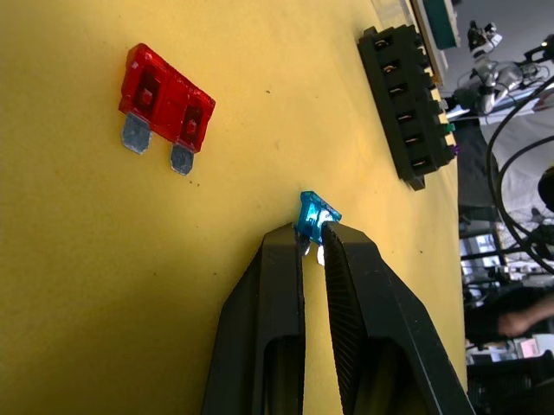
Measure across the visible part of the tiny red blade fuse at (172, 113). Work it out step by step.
Real span ~ 2.0 cm
Endpoints: (121, 89), (205, 129)
Span in pixels = sqrt((205 - 121)**2 + (129 - 89)**2) = 93 px
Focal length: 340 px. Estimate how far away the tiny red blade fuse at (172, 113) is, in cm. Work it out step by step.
Depth = focal length * real span / span in pixels = 340 * 2.0 / 93 = 7.3 cm
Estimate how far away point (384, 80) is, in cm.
21.1
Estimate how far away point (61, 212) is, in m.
0.058
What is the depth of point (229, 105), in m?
0.096
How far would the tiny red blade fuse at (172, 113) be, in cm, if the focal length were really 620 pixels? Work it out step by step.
Depth = focal length * real span / span in pixels = 620 * 2.0 / 93 = 13.3 cm
